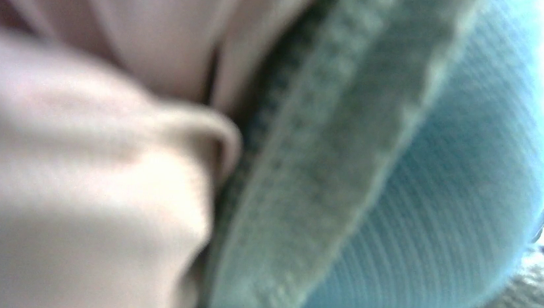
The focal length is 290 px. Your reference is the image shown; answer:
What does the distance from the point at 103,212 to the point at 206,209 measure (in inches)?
0.77

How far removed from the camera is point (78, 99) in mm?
52

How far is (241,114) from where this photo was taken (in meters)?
0.06

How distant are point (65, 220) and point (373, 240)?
2.37 inches

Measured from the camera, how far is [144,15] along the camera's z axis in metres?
0.05

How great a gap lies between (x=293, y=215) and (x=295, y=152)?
1.4 centimetres

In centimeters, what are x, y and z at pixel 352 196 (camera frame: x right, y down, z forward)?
(1.7, 0.9, 5.9)

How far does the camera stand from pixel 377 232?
2.42 inches

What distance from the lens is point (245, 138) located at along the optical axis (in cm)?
6.1

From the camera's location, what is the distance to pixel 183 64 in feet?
0.19

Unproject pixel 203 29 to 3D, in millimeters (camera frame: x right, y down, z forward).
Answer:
(-14, -25, 56)

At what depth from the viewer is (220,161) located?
61 mm

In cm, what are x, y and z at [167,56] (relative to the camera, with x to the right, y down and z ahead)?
(-2.1, -1.9, 5.6)

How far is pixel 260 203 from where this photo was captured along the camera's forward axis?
0.06m

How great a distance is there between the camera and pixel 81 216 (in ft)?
0.16
